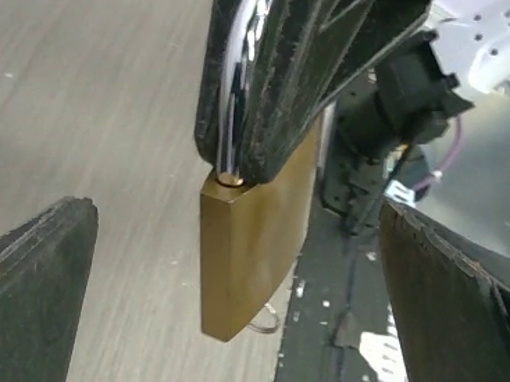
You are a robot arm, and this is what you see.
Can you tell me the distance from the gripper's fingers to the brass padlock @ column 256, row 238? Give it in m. 0.012 m
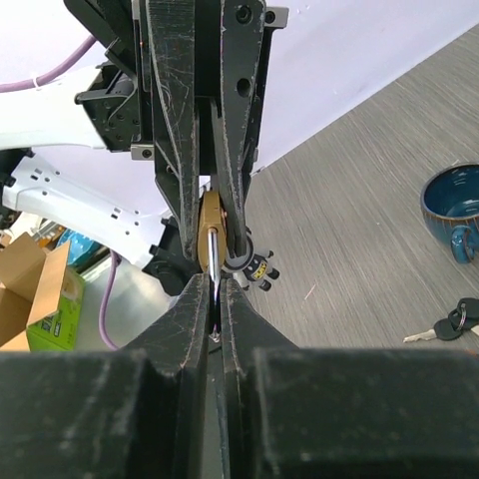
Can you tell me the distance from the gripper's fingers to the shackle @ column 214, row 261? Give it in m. 0.012 m
